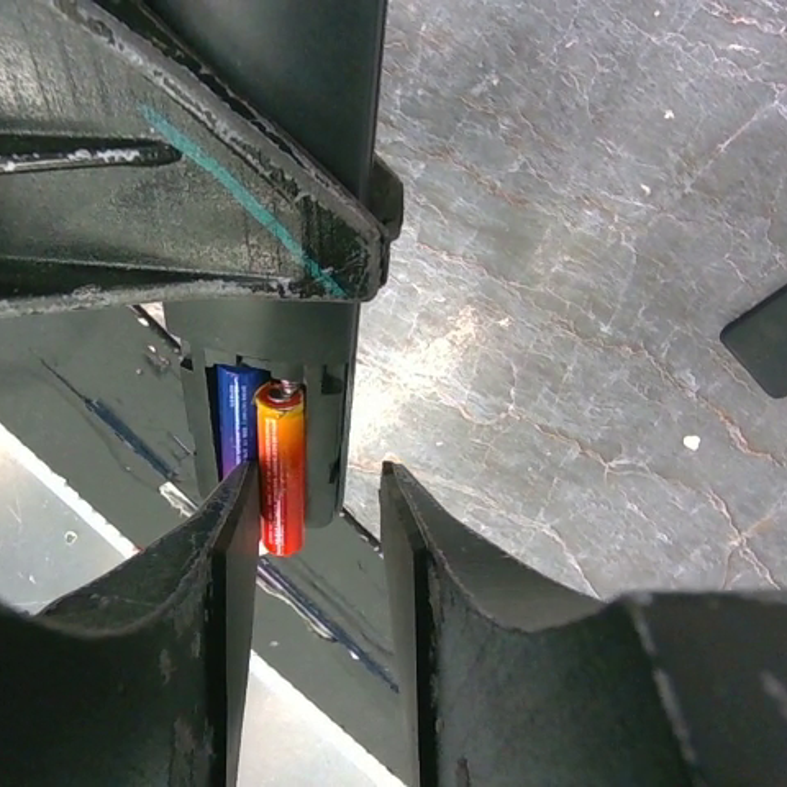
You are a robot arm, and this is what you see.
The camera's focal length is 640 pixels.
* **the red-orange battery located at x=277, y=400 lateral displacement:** Left: 0.8 cm.
